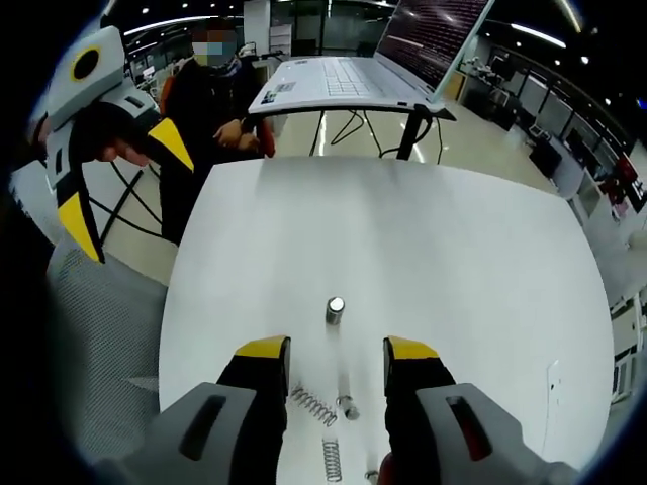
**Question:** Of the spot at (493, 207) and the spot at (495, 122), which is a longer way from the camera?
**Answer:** spot at (495, 122)

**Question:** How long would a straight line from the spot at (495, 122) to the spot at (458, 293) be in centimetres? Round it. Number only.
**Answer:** 494

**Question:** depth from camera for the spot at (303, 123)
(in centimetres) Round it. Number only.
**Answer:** 195

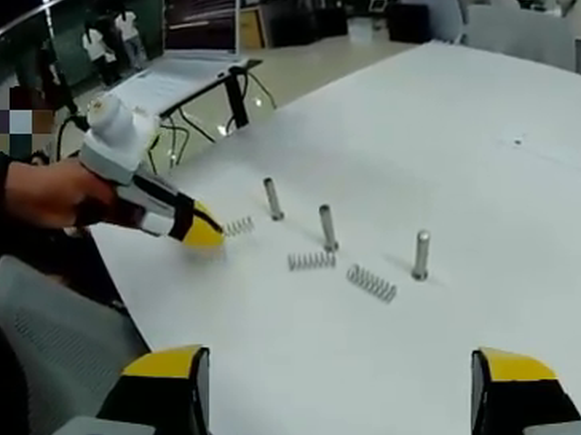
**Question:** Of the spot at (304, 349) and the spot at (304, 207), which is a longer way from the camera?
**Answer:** spot at (304, 207)

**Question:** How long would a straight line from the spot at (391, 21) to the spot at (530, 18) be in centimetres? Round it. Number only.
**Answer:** 378

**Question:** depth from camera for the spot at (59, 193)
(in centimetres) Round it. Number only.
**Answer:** 27

